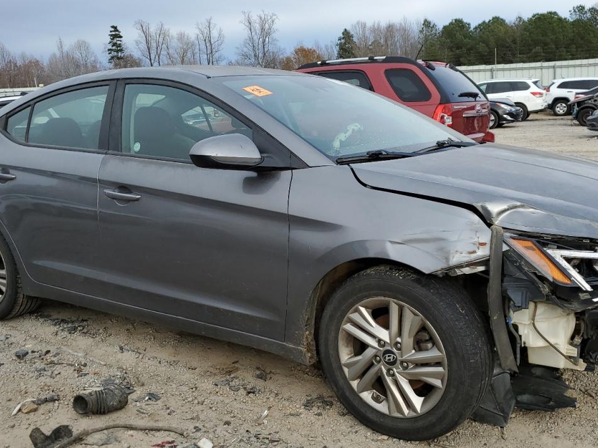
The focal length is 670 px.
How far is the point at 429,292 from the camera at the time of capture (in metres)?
2.78

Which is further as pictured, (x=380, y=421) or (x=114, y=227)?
(x=114, y=227)

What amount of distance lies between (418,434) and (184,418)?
1160 millimetres

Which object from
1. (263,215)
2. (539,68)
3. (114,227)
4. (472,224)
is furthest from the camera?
(539,68)

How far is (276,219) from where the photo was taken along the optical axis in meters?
3.20

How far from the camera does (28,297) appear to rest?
15.5ft

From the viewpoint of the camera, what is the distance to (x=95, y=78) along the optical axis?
4.23m

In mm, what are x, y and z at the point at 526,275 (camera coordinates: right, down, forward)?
(888, 201, 2598)

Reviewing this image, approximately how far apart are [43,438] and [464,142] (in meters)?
2.78

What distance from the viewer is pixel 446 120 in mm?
8283

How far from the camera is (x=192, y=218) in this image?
3472 millimetres

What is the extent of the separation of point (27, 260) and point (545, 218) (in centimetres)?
325

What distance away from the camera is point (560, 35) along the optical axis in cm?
5485

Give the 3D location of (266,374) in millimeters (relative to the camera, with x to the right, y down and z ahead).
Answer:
(-183, 856, 3790)

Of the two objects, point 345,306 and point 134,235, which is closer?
point 345,306

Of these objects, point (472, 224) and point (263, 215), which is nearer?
point (472, 224)

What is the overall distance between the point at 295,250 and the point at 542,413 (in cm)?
143

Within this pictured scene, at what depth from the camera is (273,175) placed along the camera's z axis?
3.27m

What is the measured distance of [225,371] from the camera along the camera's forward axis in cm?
385

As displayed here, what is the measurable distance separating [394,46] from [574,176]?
59.0 m

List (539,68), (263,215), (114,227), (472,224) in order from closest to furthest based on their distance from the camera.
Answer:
(472,224), (263,215), (114,227), (539,68)

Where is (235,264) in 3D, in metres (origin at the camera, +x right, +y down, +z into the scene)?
(-0.32, 0.20, 3.35)

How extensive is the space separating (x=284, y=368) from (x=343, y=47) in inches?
2432
